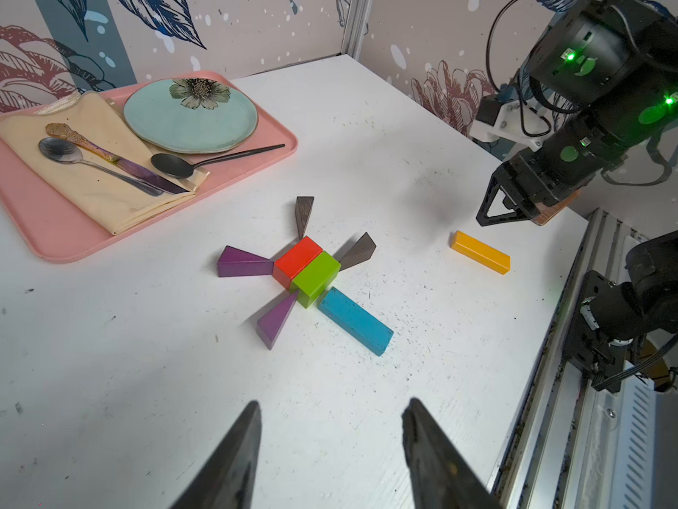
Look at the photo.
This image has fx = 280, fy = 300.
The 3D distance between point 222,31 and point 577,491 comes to 0.83 meters.
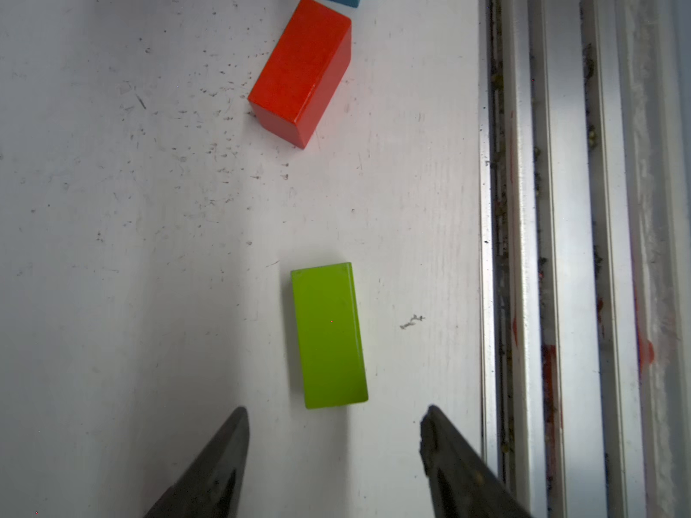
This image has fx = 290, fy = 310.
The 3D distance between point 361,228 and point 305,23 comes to 0.10 meters.
